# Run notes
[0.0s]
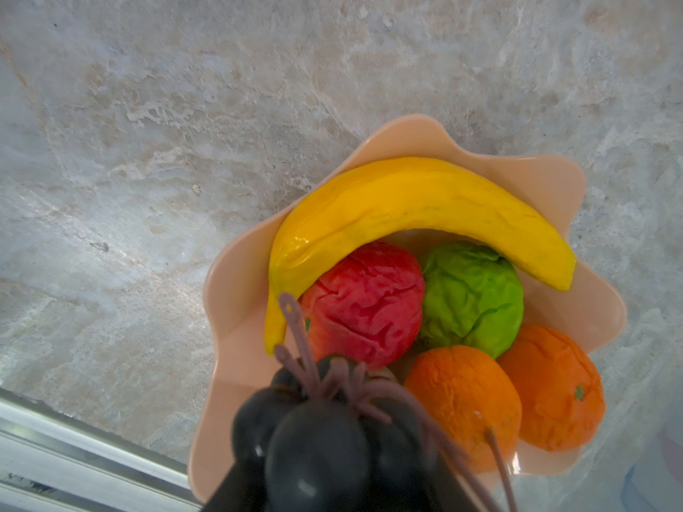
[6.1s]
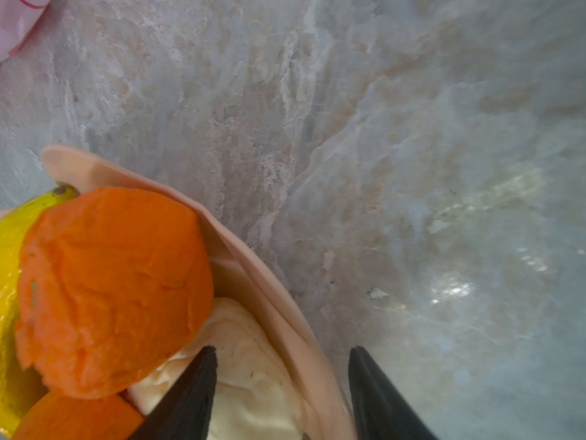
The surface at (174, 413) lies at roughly 6.2 centimeters from the camera.
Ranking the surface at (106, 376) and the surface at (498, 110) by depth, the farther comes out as the surface at (498, 110).
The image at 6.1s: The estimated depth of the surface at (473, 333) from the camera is 11.9 centimeters.
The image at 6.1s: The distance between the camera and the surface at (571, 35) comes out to 9.0 centimeters.
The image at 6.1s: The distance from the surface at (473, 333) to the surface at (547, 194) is 6.4 centimeters.
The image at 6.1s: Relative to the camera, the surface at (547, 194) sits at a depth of 10.1 centimeters.
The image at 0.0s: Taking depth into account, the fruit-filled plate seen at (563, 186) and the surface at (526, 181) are 1.8 centimeters apart.
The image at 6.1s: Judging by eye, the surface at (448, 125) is 10.6 centimeters from the camera.
